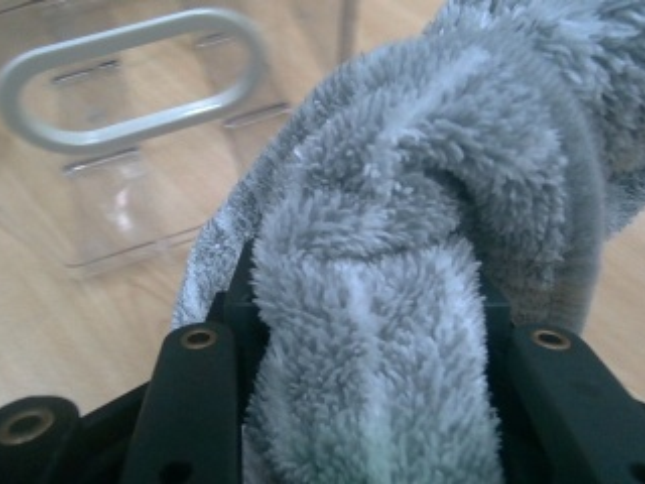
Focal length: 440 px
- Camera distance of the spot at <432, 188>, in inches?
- I'd estimate 3.0 in.
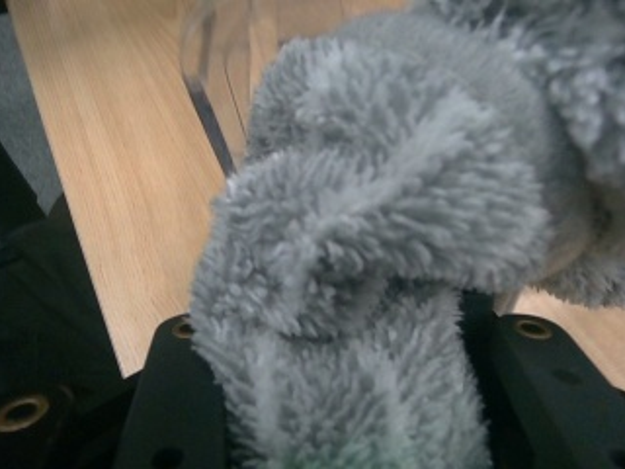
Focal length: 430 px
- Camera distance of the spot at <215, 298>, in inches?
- I'd estimate 2.7 in.
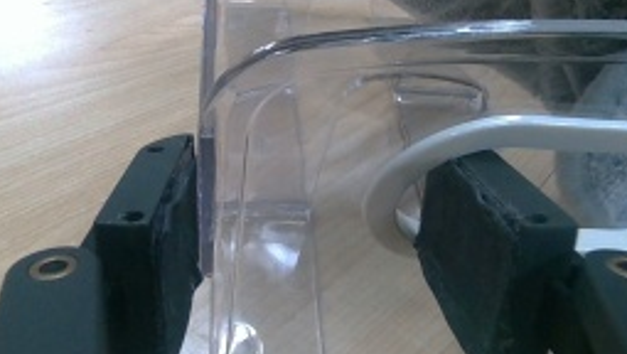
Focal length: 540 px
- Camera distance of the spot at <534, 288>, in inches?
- I'd estimate 3.2 in.
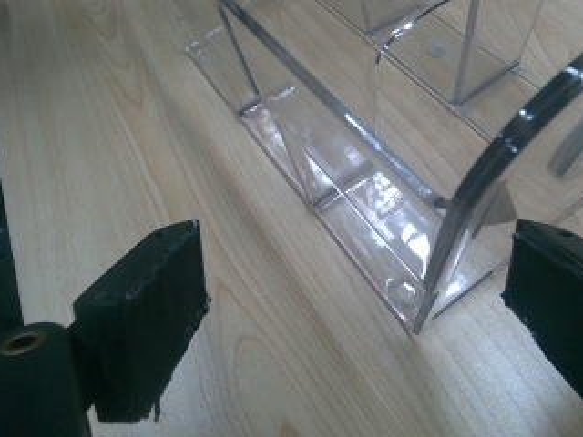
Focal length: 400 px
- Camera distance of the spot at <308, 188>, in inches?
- I'd estimate 8.3 in.
